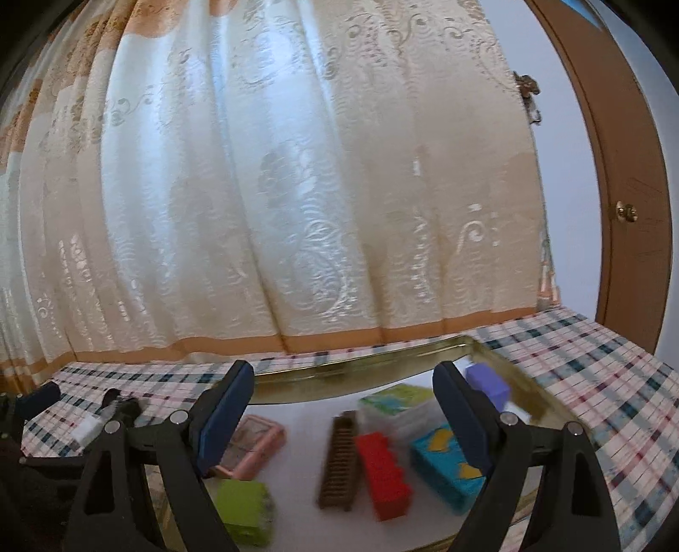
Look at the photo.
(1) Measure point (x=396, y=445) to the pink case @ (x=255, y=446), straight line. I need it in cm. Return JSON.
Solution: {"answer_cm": 11.6}
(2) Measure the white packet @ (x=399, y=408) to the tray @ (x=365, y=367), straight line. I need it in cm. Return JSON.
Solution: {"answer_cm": 9.6}
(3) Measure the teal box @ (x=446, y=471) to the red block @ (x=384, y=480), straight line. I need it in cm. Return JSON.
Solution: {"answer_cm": 4.0}
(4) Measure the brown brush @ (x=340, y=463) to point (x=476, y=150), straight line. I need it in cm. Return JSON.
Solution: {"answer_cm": 40.0}
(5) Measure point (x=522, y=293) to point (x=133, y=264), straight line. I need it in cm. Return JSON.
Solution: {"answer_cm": 66.0}
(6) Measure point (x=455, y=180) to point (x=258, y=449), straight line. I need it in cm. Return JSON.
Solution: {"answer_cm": 38.2}
